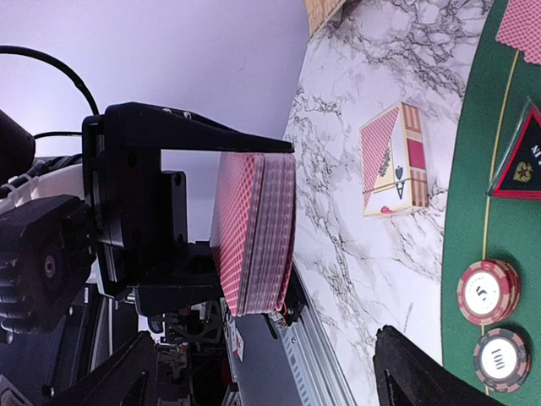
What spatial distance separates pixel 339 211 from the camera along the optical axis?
339 millimetres

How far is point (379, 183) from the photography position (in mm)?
240

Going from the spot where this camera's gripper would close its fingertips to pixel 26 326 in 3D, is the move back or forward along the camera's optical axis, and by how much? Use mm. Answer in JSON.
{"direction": "back", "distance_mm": 37}

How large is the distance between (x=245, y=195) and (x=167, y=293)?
7.1 cm

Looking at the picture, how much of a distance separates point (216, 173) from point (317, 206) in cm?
29.5

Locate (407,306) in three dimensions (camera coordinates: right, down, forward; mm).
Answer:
(121, 89, 213)

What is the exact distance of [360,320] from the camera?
271mm

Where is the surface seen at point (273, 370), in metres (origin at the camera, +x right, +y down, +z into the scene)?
(0.018, 0.312, 0.477)

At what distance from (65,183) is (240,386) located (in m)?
0.745

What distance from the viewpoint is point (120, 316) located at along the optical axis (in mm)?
877

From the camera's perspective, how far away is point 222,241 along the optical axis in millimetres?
141

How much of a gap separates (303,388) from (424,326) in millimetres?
251

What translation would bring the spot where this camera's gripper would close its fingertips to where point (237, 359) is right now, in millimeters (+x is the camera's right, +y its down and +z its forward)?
(-72, 384, 628)

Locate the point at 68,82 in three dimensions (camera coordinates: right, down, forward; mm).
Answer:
(-373, -225, 437)

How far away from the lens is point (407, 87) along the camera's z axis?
0.767 ft

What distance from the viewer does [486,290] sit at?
0.133 m

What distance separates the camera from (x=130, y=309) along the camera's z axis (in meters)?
0.955

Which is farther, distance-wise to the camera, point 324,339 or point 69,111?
point 69,111

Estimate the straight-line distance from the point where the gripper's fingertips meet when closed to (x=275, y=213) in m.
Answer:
0.048

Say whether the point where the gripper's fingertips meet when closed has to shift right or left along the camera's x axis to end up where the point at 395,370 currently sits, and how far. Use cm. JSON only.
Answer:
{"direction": "right", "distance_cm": 4.1}

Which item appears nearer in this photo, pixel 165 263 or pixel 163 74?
pixel 165 263

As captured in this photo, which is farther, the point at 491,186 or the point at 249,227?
the point at 491,186

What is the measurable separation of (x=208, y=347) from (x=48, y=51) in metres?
3.259

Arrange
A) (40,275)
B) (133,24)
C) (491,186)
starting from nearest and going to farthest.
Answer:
1. (40,275)
2. (491,186)
3. (133,24)

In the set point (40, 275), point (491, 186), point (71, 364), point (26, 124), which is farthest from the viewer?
point (71, 364)

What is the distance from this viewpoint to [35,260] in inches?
2.48

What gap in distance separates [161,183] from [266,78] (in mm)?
429
